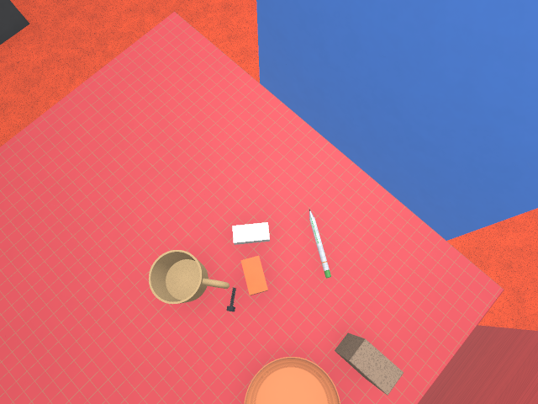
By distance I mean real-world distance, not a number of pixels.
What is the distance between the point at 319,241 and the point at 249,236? around 12.7 cm
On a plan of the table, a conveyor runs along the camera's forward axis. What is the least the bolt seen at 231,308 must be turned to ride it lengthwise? around 8 degrees
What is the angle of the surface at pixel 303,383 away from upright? around 90 degrees
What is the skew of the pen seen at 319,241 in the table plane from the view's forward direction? around 14 degrees
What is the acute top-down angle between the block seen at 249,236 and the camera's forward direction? around 84 degrees
